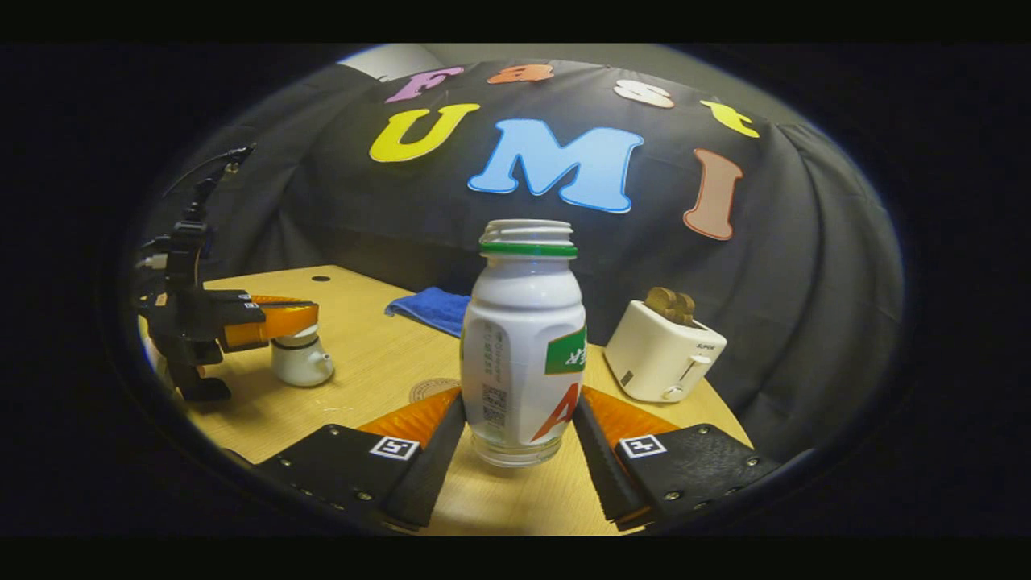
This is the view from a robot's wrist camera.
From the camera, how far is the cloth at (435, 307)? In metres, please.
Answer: About 0.46 m.
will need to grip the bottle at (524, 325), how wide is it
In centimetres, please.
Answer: About 6 cm.
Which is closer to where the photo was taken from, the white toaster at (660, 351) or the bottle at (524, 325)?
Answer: The bottle.
